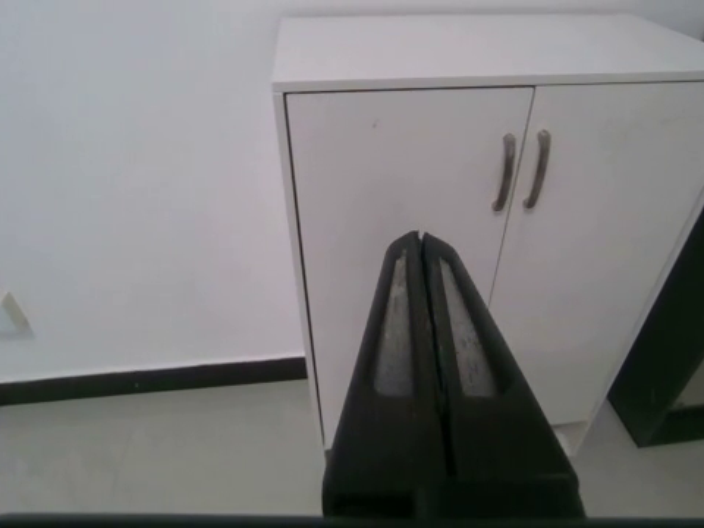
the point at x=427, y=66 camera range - 448 mm
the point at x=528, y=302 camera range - 630 mm
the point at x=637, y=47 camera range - 522 mm
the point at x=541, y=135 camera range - 474 mm
